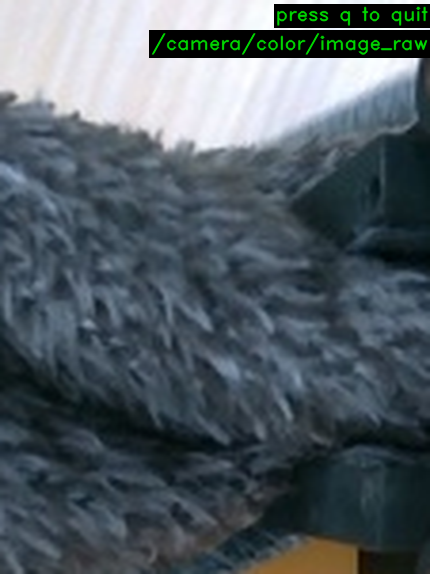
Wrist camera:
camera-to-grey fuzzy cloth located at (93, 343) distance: 7.9cm.
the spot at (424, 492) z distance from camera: 7.0cm.
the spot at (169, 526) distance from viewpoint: 7.9cm.
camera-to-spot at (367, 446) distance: 7.8cm.
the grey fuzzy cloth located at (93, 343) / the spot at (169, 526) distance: 1.9cm.
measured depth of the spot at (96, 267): 7.9cm.
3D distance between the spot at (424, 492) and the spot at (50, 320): 3.8cm.
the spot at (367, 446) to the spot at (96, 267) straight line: 3.1cm.
